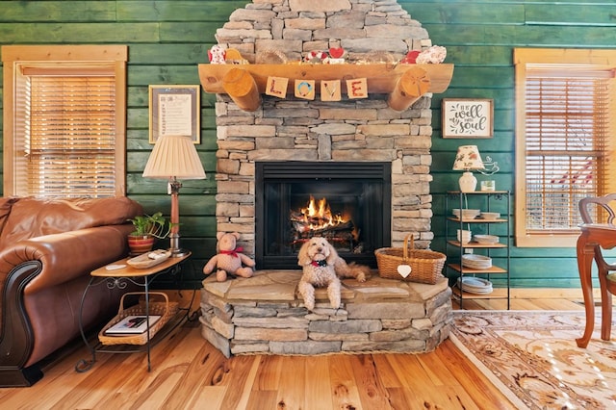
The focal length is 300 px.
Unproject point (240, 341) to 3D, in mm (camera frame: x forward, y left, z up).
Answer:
(1729, 394, -790)

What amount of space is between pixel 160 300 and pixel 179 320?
44 centimetres

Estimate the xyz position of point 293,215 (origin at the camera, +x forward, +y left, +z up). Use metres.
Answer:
(2.37, 0.12, -0.08)

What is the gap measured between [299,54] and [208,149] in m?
1.07

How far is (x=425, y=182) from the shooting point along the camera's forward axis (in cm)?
222

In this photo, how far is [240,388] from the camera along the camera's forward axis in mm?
1441

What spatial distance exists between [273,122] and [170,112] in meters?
0.95

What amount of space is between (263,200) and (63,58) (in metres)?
2.12

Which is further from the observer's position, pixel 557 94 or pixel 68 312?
pixel 557 94

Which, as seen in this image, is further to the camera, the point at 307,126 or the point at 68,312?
the point at 307,126

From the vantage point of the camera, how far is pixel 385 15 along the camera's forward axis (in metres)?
2.23

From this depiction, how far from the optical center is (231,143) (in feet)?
7.22

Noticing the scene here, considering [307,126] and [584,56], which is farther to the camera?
[584,56]

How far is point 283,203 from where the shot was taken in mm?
2338

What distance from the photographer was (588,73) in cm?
269

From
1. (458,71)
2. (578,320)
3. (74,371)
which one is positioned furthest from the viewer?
(458,71)

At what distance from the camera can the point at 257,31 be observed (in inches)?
86.9

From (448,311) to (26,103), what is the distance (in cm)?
372

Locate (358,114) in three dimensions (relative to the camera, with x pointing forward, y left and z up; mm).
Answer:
(2219, -376, 677)

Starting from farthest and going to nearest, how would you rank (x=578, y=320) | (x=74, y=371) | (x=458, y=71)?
1. (x=458, y=71)
2. (x=578, y=320)
3. (x=74, y=371)

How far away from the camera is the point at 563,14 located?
2.61 m

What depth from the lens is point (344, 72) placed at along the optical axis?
192 cm

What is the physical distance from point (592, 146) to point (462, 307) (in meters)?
1.95
